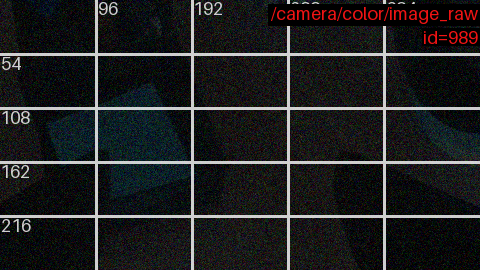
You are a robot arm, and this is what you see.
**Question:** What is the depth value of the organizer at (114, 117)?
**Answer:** 31.3 cm

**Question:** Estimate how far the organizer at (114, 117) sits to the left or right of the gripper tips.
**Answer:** 5.8 cm left

